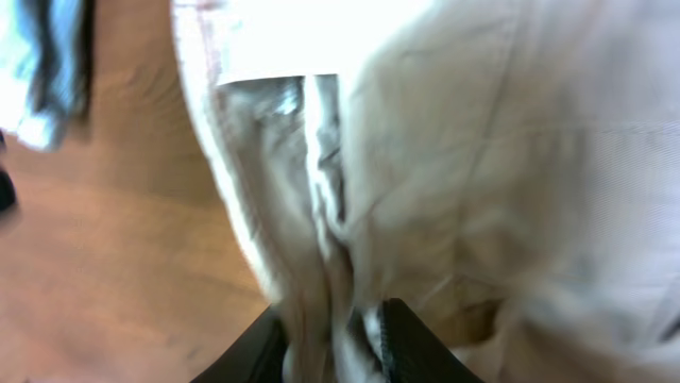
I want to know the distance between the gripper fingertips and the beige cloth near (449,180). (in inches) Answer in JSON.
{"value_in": 4.9}
